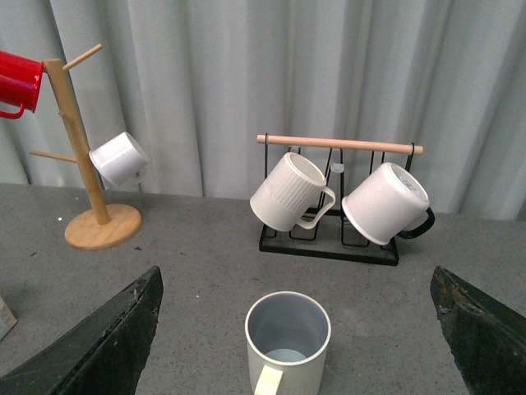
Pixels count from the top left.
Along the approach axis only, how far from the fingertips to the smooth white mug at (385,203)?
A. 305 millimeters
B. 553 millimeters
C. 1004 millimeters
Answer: A.
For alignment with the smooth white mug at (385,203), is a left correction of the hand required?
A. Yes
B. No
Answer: B.
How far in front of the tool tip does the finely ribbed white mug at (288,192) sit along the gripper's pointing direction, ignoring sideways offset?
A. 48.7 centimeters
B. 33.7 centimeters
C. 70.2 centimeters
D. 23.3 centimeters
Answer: B.
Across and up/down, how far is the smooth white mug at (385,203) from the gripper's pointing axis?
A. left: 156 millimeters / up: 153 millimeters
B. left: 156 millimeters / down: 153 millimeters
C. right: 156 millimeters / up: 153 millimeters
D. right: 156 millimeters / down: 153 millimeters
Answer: D.
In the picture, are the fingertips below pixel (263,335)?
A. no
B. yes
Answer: A.
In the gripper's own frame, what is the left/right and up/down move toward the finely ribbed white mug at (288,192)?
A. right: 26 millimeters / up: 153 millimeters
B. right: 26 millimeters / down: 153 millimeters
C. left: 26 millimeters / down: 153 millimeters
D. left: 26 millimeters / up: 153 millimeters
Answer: B.
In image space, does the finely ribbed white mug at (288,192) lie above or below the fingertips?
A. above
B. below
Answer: A.
